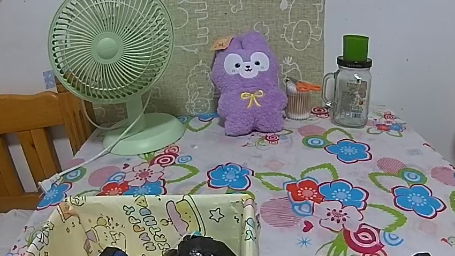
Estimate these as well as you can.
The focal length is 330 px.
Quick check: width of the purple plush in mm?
about 121 mm
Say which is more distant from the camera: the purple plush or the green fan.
the purple plush
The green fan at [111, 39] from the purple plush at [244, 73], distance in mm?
about 272 mm
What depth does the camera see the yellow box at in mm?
about 303 mm
